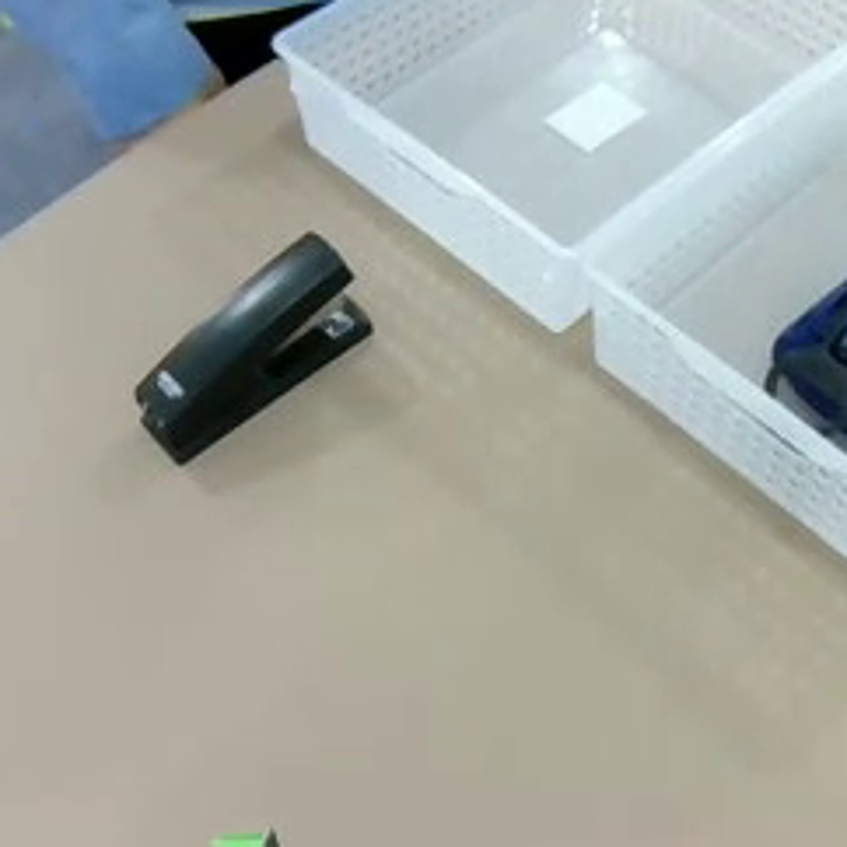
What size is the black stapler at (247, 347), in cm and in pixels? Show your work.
Actual size ≈ 11.6 cm
Opposite edges: (143, 419), (351, 276)
Size in the image = sqrt((351 - 143)^2 + (419 - 276)^2) = 252 px
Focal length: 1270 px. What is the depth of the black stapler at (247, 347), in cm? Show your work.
Depth = focal length * actual size / size in the image = 1270 * 11.6 / 252 = 58.5 cm
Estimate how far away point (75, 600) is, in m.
0.539
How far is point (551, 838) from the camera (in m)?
0.501
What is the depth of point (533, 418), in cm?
60.4
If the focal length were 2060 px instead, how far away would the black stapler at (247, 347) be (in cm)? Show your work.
Depth = focal length * actual size / size in the image = 2060 * 11.6 / 252 = 94.8 cm
